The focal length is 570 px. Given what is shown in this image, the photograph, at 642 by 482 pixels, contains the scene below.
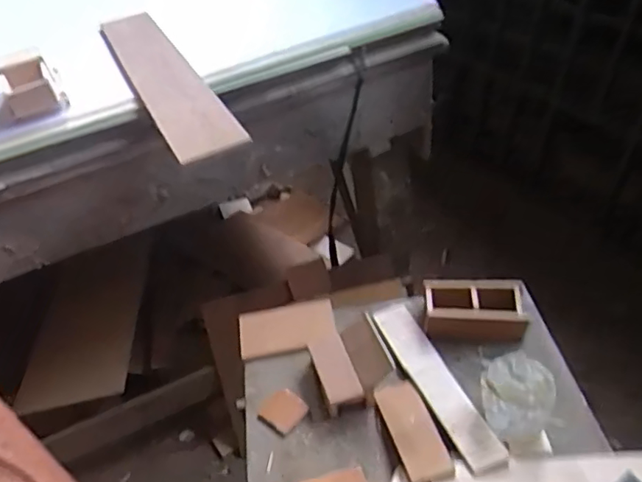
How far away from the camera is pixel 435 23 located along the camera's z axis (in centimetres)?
91.1

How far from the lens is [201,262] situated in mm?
1516

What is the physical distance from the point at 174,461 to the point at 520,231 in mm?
1046

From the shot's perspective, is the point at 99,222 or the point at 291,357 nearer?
the point at 291,357

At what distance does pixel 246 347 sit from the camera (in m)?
0.654

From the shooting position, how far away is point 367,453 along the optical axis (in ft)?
1.790

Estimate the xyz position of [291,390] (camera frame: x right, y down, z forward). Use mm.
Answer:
(-32, 161, 611)

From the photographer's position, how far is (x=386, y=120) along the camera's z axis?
3.223 feet

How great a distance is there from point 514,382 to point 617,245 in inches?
40.53

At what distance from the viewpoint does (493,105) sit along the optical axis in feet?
5.645

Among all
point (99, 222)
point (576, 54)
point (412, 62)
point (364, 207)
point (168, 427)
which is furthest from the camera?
point (576, 54)

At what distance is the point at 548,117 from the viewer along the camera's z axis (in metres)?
1.607

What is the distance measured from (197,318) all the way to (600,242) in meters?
1.035

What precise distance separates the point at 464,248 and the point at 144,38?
1021 mm

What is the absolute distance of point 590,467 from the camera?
51.8 cm

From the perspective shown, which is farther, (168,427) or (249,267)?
(249,267)

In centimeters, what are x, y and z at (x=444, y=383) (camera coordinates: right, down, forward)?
(13.0, 15.0, 59.7)

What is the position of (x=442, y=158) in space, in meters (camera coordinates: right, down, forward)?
(0.365, -0.247, 1.713)

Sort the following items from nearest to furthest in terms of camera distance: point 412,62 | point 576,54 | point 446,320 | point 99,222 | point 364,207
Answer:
point 446,320, point 99,222, point 412,62, point 364,207, point 576,54

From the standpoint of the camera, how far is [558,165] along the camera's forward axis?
1643 mm

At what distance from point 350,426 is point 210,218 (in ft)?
3.907

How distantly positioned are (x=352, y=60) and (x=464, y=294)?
41.2 centimetres

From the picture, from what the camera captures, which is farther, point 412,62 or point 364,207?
point 364,207
